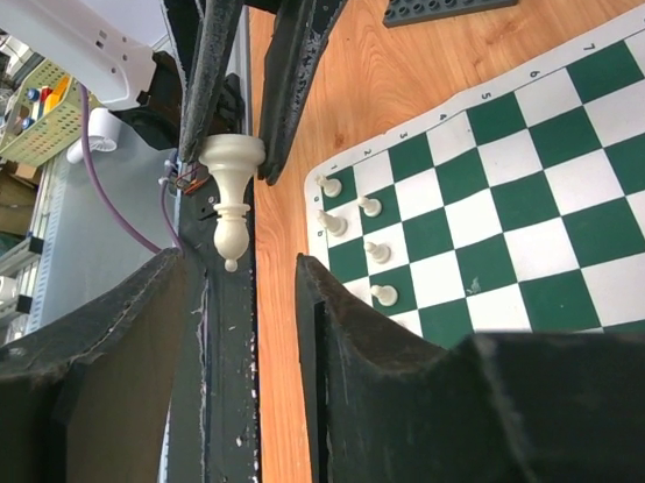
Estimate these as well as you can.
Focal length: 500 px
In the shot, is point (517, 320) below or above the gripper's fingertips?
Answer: Below.
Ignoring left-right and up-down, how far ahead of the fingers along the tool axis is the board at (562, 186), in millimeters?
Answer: ~140 mm.
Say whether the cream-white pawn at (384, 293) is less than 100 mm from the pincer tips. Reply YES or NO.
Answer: NO.
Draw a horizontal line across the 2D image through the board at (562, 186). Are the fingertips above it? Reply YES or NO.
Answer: NO.
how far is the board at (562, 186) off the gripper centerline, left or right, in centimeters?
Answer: Right by 21.1 cm.
